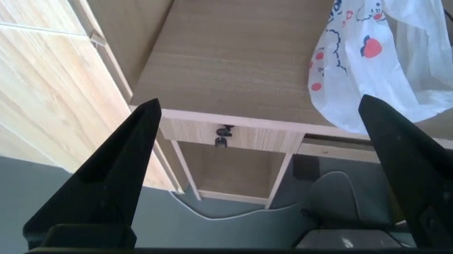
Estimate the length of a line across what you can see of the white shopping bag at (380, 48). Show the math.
Physical size: about 25.0 cm
Edges: (309, 71), (446, 27)
Size in pixels = sqrt((446 - 309)^2 + (71 - 27)^2) = 144 px
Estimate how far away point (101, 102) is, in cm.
54.4
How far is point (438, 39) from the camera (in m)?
0.464
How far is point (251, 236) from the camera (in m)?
1.001
